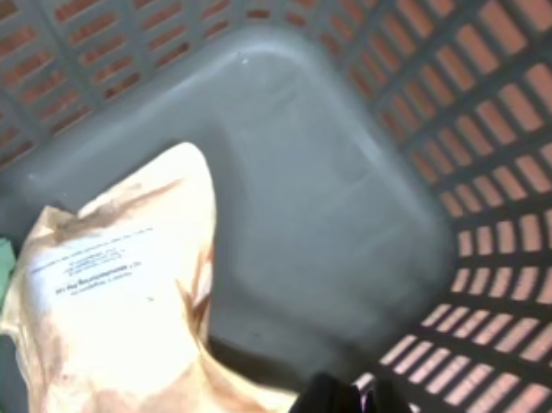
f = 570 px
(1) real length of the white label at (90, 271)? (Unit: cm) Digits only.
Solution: 7.0
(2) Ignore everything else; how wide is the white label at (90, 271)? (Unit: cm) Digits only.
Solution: 3.5
